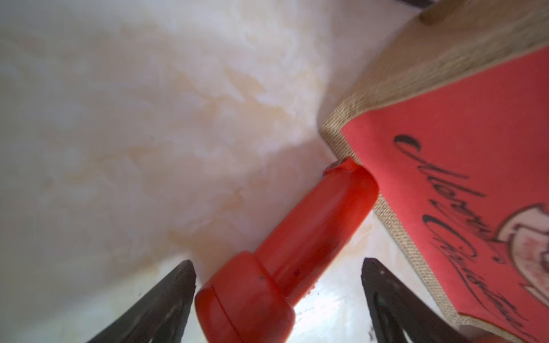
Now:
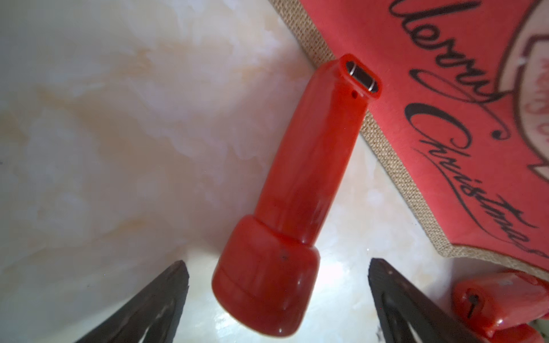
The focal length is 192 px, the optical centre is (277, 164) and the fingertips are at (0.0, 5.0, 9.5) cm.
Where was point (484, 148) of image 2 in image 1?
[486, 262]
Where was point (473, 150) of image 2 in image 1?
[478, 260]
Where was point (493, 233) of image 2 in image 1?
[494, 313]
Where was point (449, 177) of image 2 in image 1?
[457, 267]
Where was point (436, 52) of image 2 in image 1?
[451, 202]
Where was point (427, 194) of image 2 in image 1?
[437, 273]
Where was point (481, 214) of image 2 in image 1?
[484, 298]
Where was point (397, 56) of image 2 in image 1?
[419, 186]
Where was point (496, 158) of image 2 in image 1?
[496, 271]
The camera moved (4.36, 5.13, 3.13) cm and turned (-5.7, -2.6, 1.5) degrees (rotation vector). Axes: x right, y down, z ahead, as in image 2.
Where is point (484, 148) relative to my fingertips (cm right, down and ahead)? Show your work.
Same point in image 1: (486, 262)
Lens distortion: small, but non-square pixels can throw off triangulation
Depth by eye ≈ 9.6 cm
Right of the camera = (x − centre x) × depth ÷ focal length = (484 − 277) × 9.6 ÷ 192 = 10.3 cm
Down from the camera = (y − centre y) × depth ÷ focal length = (148 − 164) × 9.6 ÷ 192 = -0.8 cm
From the fingertips = (right, down, depth) − fingertips = (10.3, -0.8, 9.6) − (0.0, 5.0, 9.5) = (10.3, -5.8, 0.1) cm
Between the fingers? no
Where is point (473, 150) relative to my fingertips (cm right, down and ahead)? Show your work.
Same point in image 1: (478, 260)
Lens distortion: small, but non-square pixels can throw off triangulation
Depth by eye ≈ 10.0 cm
Right of the camera = (x − centre x) × depth ÷ focal length = (473 − 277) × 10.0 ÷ 192 = 10.2 cm
Down from the camera = (y − centre y) × depth ÷ focal length = (150 − 164) × 10.0 ÷ 192 = -0.7 cm
From the fingertips = (right, down, depth) − fingertips = (10.2, -0.7, 10.0) − (0.0, 5.0, 9.5) = (10.2, -5.7, 0.5) cm
Between the fingers? no
